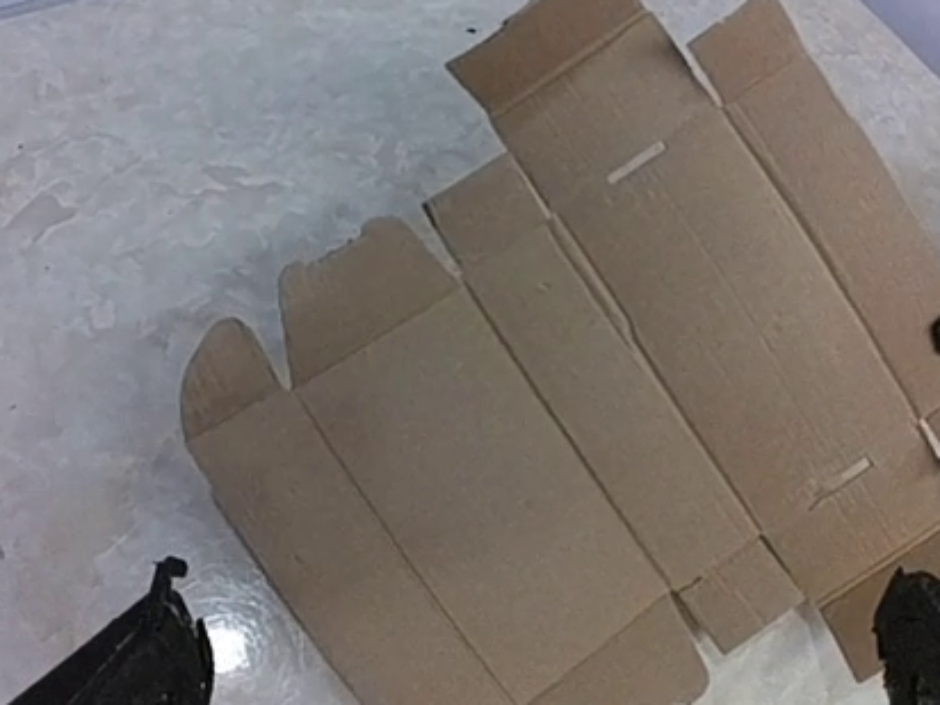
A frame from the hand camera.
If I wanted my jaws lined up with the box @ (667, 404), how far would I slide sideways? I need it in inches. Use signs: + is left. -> -2.2
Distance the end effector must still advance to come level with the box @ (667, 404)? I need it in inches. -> 7.6
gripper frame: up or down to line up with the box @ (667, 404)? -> down
